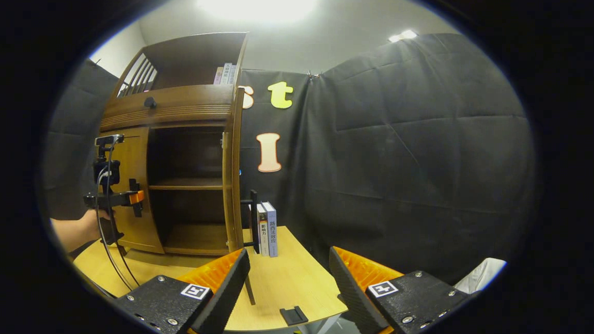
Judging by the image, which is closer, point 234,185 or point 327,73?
point 234,185

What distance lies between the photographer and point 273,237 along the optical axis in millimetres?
637

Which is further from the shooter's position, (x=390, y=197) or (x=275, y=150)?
(x=275, y=150)

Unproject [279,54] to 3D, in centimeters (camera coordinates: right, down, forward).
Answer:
(-15.3, -124.8, 127.0)

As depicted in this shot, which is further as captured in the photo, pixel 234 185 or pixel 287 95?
pixel 287 95

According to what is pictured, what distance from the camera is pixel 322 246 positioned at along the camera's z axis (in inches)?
34.17

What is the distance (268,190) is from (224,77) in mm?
924

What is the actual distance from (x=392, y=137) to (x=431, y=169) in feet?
0.734

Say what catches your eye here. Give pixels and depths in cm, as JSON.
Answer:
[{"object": "light wooden table", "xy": [287, 285], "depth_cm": 42.6}, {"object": "wooden shoe cabinet", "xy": [173, 110], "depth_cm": 39.5}]

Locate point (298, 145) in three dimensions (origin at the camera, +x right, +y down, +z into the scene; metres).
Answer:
(0.015, -0.187, 1.279)

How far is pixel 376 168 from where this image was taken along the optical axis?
0.648 m

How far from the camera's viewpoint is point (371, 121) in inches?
27.23

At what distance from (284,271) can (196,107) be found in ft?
2.397

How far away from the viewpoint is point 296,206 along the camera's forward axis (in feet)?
4.138

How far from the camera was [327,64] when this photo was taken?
138.0 centimetres

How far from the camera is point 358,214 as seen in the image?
0.689 meters

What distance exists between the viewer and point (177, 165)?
0.688 m

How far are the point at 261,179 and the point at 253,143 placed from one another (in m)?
0.308
